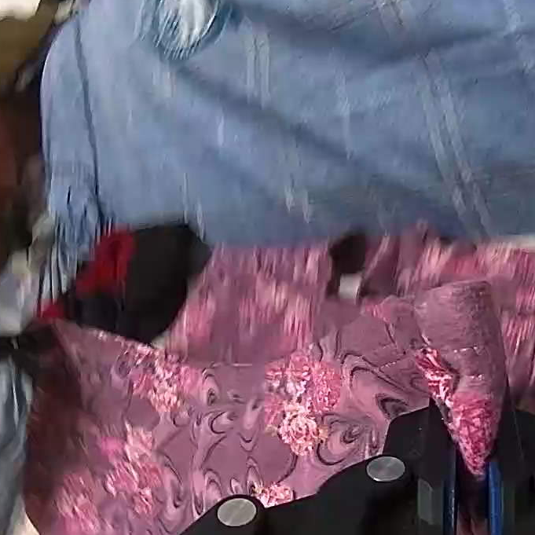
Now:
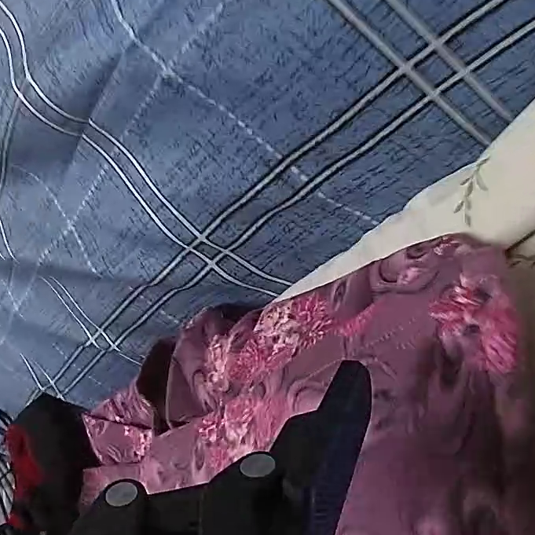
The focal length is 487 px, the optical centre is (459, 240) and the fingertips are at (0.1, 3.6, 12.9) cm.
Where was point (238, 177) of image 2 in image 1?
[525, 155]
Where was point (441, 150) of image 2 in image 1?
out of view
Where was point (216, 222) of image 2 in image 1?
[486, 175]
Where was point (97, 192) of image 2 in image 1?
[391, 101]
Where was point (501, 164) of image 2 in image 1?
out of view
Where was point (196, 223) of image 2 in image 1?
[469, 168]
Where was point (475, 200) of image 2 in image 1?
out of view
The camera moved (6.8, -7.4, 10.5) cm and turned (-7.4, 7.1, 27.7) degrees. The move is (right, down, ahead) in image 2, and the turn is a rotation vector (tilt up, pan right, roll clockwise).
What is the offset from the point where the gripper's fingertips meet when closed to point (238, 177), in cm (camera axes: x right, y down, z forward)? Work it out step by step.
In image 1: (525, 155)
Lens distortion: too large to triangulate
Depth by eye ≈ 21.2 cm
Right of the camera ≈ -10.5 cm
Down from the camera ≈ -3.0 cm
From the fingertips = (right, down, depth) - fingertips = (-10.5, -3.0, 21.2) - (0.1, 3.6, 12.9) = (-10.6, -6.6, 8.3) cm
Between the fingers? no
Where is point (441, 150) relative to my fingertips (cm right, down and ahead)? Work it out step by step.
In image 1: out of view, so can't triangulate
Depth by eye ≈ 20.2 cm
Right of the camera = (x - centre x) × depth / focal length = (441 - 459) × 20.2 / 487 = -0.7 cm
Down from the camera = (y - centre y) × depth / focal length = (150 - 240) × 20.2 / 487 = -3.7 cm
From the fingertips = (right, down, depth) - fingertips = (-0.7, -3.7, 20.2) - (0.1, 3.6, 12.9) = (-0.8, -7.3, 7.3) cm
Between the fingers? no
